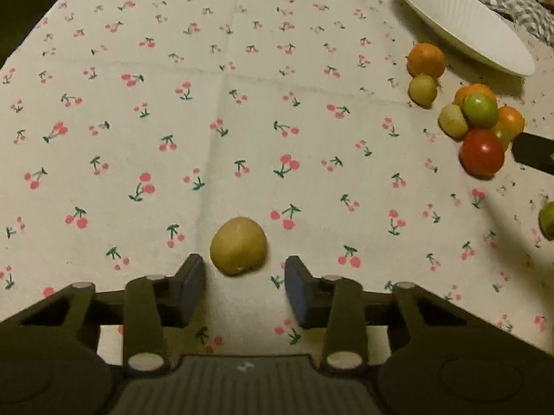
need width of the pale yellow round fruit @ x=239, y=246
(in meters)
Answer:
It measures about 0.029 m.
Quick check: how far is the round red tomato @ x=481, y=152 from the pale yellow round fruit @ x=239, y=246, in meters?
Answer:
About 0.196 m, straight-line.
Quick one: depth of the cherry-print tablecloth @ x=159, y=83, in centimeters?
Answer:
Around 22.7 cm.
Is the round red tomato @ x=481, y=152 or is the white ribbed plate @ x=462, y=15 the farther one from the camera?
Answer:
Probably the white ribbed plate.
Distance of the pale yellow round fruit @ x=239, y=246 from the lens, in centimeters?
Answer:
Its depth is about 15.6 cm.
